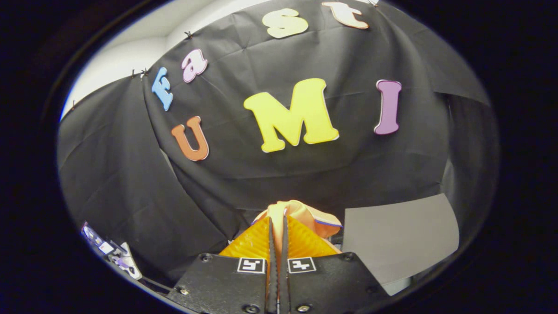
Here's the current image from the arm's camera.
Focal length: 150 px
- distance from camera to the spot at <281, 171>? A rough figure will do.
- It's roughly 77 centimetres from the lens.
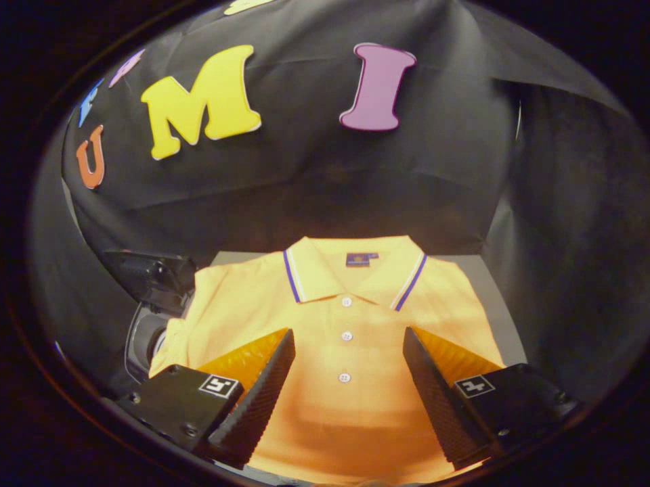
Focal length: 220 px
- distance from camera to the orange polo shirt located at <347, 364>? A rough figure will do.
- It's roughly 13 centimetres from the lens.
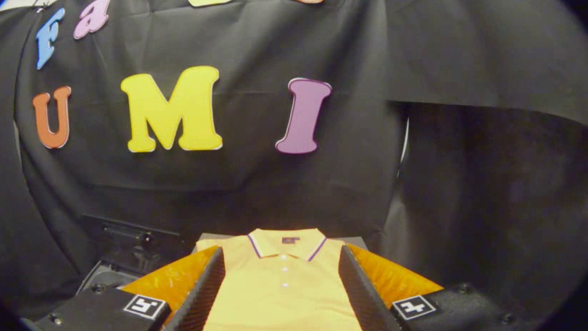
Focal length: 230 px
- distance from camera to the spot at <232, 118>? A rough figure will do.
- It's roughly 72 centimetres from the lens.
